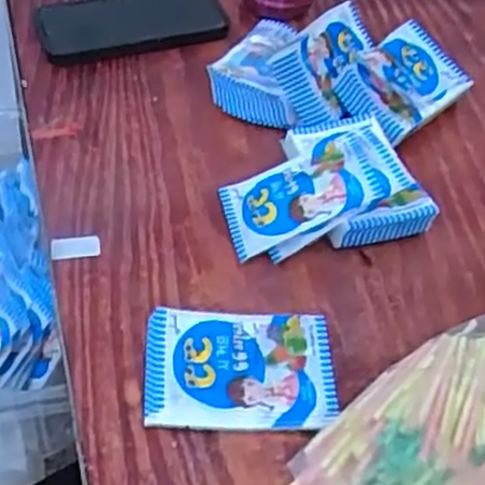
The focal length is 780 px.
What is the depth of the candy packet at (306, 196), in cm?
53.4
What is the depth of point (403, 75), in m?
0.62
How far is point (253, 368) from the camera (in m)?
0.45
